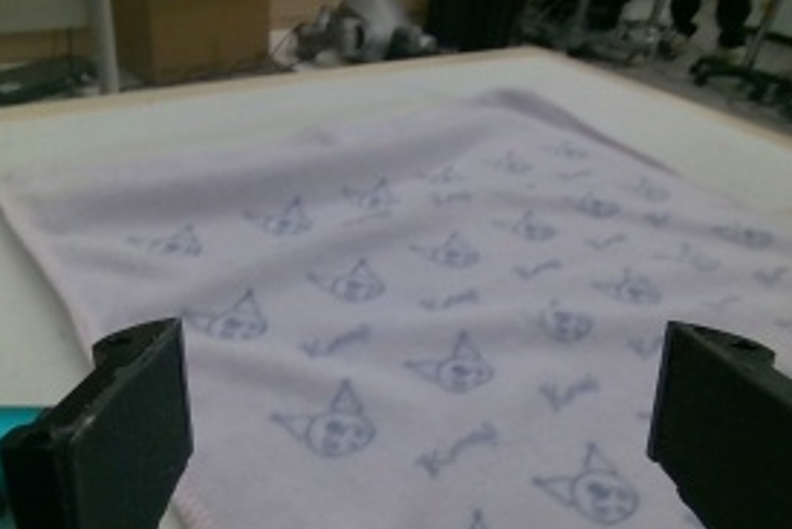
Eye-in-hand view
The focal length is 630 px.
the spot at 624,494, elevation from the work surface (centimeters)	0.0
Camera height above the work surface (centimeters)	14.5
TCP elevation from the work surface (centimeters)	7.1
